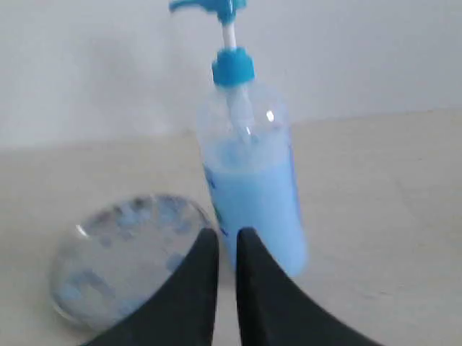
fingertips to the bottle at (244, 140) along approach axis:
192 mm
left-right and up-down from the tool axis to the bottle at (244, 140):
right 15 mm and down 21 mm
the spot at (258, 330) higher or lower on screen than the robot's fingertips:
lower
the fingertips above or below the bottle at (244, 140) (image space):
below
